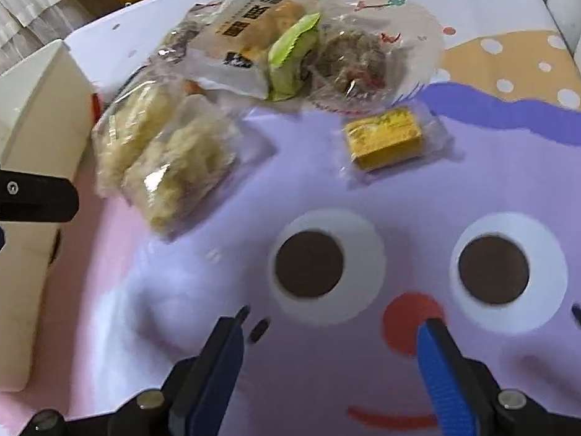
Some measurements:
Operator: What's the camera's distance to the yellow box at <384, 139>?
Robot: 20.9 centimeters from the camera.
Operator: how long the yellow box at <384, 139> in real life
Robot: Somewhere around 4.3 centimeters.
